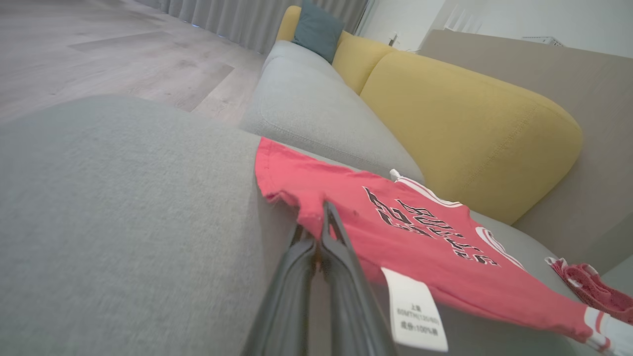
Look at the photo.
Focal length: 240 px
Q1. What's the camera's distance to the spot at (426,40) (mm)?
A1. ~1638 mm

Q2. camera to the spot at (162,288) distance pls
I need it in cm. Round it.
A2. ~16 cm

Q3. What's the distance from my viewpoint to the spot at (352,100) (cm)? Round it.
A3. ~109 cm

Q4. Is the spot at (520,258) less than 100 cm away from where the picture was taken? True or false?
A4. true

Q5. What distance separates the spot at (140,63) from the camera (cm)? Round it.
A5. ~138 cm

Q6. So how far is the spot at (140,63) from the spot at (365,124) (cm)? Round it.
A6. ~143 cm

